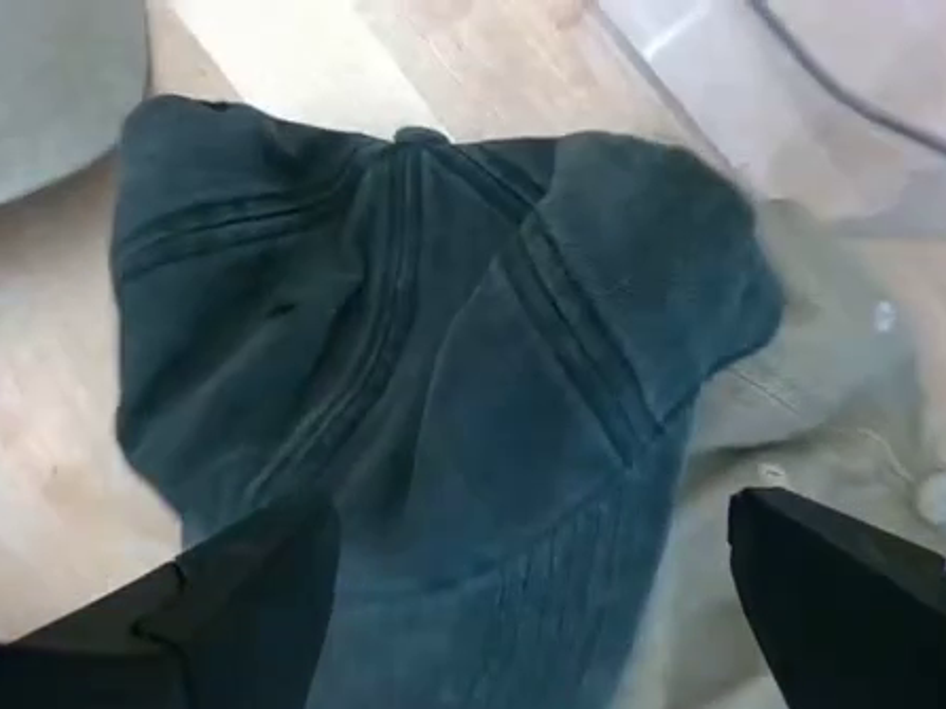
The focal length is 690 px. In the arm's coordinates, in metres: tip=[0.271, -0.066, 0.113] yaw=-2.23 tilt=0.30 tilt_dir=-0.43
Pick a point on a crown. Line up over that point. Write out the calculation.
Crown: pixel (445, 360)
Spot straight below the gripper: (530, 457)
Gap right in the picture ~ -0.019 m
Gap up in the picture ~ 0.022 m
Picture right, in the arm's axes = (cos(yaw), sin(yaw)) = (cos(-2.23), sin(-2.23)) = (-0.612, -0.790)
Picture up, in the arm's axes = (-sin(yaw), cos(yaw)) = (0.790, -0.612)
Move = gap right * picture right + gap up * picture up = -0.019 * (-0.612, -0.790) + 0.022 * (0.790, -0.612) = (0.029, 0.002) m
New position = tip + move = (0.271, -0.066) + (0.029, 0.002) = (0.300, -0.064) m
Distance to move = sqrt(0.029**2 + 0.002**2) = 0.029 m
Lined up before moving (within 0.02 m)? 0.029 >= 0.02, so no
